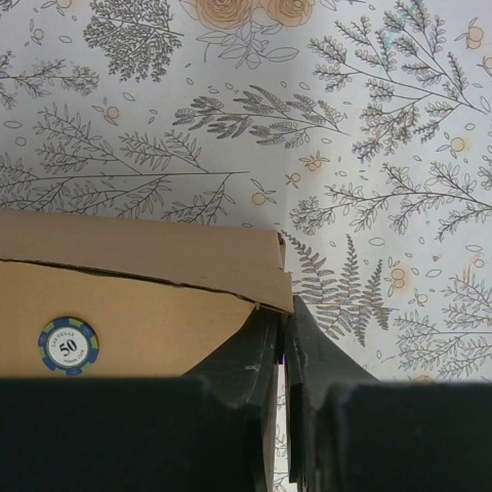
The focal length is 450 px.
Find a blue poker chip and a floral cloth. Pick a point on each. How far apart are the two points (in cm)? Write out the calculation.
Blue poker chip: at (67, 338), depth: about 29.1 cm
Floral cloth: at (465, 146), depth: about 29.1 cm
Gap across the image: about 29.2 cm
Depth gap = 29.1 - 29.1 = 0.0 cm
Total distance = sqrt(gap across the image^2 + depth gap^2) = sqrt(29.2^2 + 0.0^2) = 29.2 cm
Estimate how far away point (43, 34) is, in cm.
27.4
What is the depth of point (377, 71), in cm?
28.3
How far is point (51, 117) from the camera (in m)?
0.281
